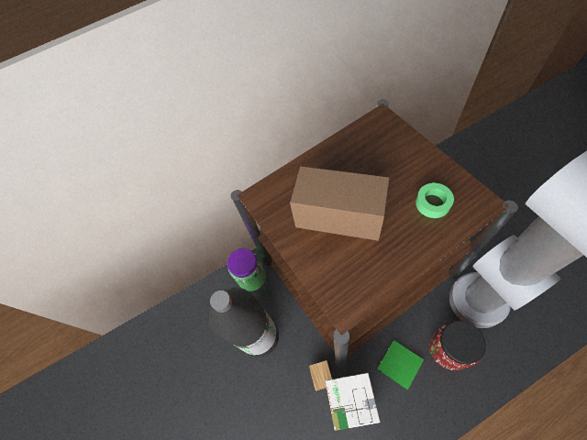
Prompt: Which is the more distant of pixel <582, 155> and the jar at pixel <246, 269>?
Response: The jar at pixel <246, 269>.

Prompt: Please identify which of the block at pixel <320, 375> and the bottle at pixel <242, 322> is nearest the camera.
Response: The bottle.

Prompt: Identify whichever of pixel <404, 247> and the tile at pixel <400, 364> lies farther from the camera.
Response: The tile at pixel <400, 364>.

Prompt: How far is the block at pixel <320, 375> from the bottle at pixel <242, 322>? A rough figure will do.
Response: 10 inches.

